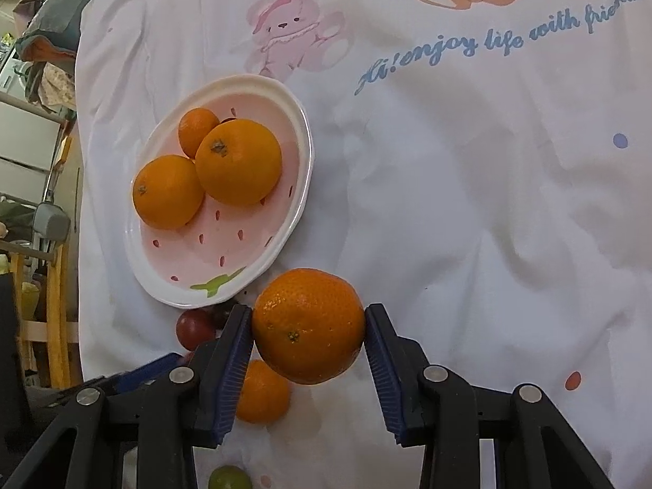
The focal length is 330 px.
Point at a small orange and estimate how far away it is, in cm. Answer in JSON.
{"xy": [308, 323], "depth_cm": 10.2}
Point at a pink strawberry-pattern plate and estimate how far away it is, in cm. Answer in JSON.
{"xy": [202, 264], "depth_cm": 25.3}
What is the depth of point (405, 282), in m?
0.17
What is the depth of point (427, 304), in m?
0.17
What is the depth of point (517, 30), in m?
0.16
